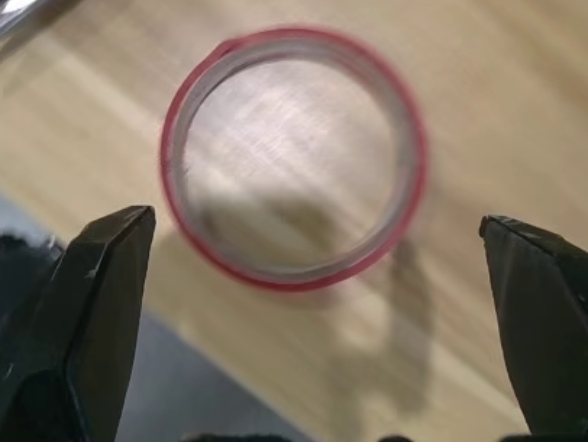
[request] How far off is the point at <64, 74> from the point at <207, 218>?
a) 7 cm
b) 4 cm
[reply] a
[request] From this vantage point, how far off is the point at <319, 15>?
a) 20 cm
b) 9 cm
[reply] a
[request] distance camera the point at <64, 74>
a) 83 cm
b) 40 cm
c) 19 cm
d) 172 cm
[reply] c
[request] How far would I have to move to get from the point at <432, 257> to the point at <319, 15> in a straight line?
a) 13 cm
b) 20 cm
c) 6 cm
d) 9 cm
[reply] d
